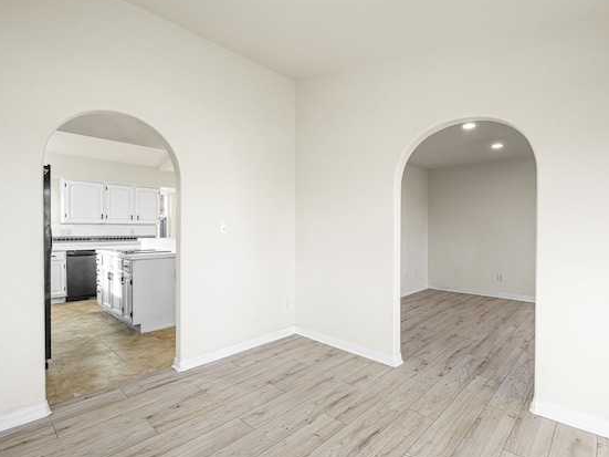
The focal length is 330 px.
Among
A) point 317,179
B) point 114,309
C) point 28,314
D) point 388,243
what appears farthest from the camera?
point 114,309

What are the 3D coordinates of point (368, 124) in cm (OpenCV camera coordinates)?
(62, -100, 318)

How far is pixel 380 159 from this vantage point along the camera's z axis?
3.08m

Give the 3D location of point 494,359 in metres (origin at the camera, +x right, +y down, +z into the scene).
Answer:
(1.83, 1.26, 3.09)

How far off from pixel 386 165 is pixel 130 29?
2.32 m

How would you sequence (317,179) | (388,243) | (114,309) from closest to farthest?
1. (388,243)
2. (317,179)
3. (114,309)

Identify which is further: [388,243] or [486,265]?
[486,265]

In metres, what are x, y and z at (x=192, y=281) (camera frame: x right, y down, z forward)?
(-0.98, 0.47, 2.89)

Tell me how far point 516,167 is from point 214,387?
237 inches

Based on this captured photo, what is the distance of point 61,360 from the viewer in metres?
3.16

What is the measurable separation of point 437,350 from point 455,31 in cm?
290

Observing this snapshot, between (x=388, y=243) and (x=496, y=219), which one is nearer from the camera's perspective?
(x=388, y=243)

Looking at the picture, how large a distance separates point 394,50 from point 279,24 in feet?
3.36

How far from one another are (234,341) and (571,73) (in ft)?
11.3

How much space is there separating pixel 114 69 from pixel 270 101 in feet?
4.94

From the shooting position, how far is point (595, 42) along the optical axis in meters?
2.09

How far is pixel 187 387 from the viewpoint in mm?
2548

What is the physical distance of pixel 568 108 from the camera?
2.15 metres

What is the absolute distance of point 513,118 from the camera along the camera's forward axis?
2.36 metres

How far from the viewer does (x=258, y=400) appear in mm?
2377

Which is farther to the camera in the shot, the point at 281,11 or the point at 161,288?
the point at 161,288

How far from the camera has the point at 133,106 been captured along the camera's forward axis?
2548 millimetres

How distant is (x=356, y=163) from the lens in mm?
3262
